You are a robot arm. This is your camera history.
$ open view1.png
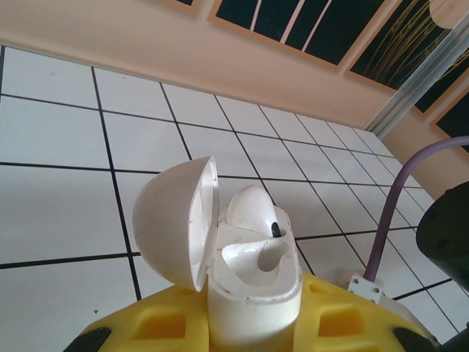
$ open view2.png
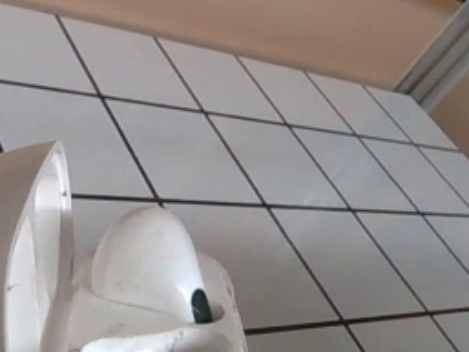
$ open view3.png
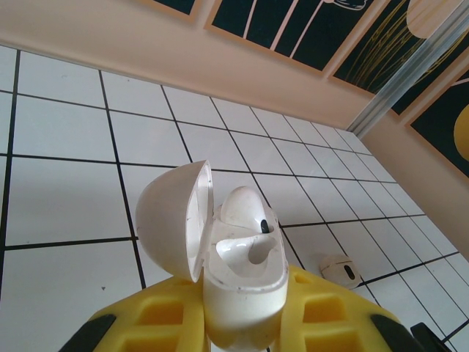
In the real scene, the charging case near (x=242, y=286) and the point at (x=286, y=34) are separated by 60.4cm, point to point.
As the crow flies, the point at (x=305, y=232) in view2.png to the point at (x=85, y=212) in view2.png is 18.5cm.
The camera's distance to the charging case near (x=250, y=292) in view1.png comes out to 6.6cm.
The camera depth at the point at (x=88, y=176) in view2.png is 43.3cm.
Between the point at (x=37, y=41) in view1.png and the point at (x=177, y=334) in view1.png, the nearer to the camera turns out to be the point at (x=177, y=334) in view1.png.
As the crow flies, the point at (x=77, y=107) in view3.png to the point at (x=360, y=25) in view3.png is 59.3cm.
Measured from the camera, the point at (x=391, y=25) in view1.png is 65.5cm away.
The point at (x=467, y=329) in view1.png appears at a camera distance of 20.9cm.
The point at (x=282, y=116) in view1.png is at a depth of 63.7cm.
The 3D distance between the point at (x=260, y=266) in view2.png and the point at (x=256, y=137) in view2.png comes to 15.9cm.
